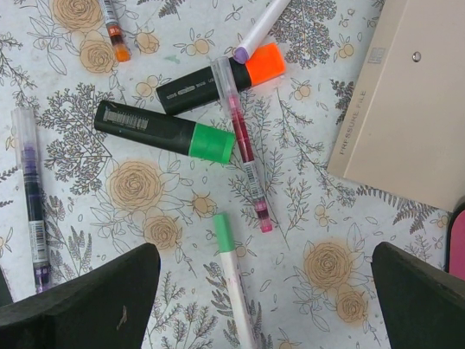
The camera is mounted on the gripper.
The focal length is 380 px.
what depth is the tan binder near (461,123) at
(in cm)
Depth: 32.5 cm.
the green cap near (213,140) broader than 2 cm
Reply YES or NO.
YES.
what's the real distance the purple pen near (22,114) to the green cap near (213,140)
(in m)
Roughly 0.138 m.
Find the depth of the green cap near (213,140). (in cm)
About 29.0 cm from the camera.
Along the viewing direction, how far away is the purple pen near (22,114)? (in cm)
Roughly 26.8 cm from the viewpoint.
